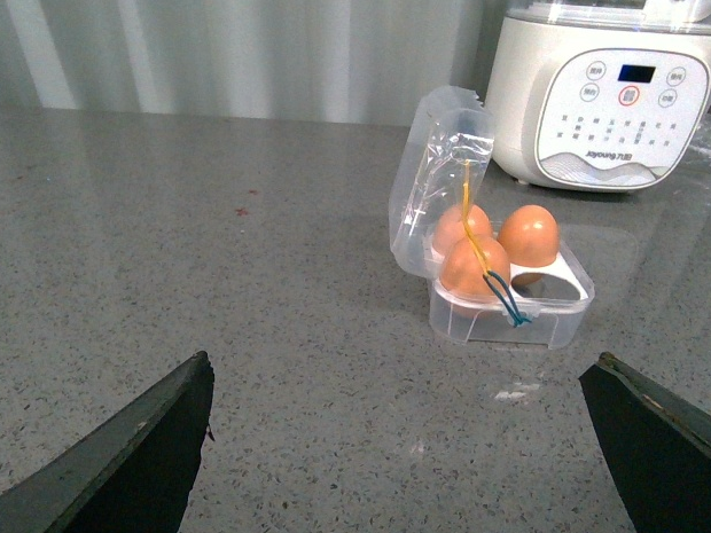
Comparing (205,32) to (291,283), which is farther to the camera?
(205,32)

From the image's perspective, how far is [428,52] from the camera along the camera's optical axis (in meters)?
0.676

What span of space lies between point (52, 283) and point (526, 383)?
1.042 feet

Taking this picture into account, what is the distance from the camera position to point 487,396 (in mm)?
243

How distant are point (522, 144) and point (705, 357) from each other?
10.69 inches

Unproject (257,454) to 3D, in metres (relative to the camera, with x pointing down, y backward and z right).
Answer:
(0.086, -0.207, -0.045)

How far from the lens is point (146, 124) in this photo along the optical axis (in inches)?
27.07

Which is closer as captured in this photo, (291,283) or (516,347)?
(516,347)

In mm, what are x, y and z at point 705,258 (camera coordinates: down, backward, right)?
(-7, -397, 308)

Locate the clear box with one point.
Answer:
[479, 324]

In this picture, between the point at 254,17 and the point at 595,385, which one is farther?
the point at 254,17

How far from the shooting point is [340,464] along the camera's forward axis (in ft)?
0.670

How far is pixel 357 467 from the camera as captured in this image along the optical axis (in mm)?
203

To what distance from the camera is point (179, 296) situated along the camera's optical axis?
0.310 metres

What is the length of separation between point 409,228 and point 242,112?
1.851 ft

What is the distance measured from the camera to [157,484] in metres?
0.077

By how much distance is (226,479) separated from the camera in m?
0.196

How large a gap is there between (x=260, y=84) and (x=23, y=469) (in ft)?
2.066
